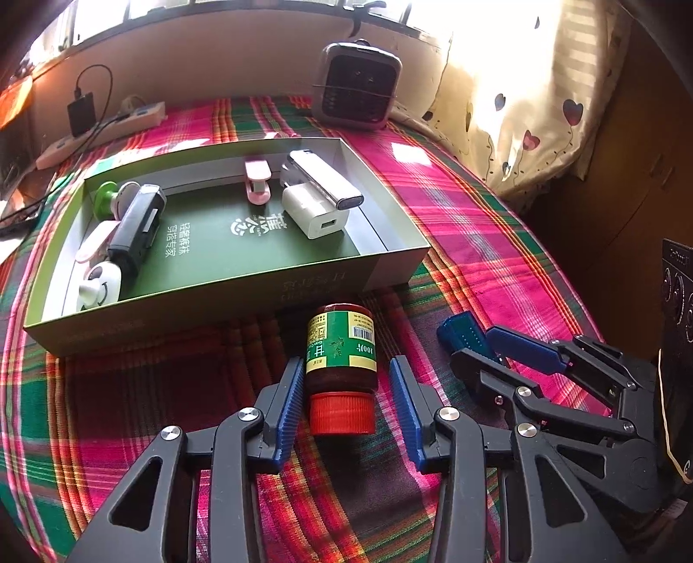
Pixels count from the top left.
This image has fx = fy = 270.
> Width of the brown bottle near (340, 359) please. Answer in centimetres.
about 3.1 cm
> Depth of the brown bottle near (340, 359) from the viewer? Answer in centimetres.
about 10.5 cm
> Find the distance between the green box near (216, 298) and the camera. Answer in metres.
about 0.111 m
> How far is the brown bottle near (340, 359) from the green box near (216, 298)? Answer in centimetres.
about 6.2 cm
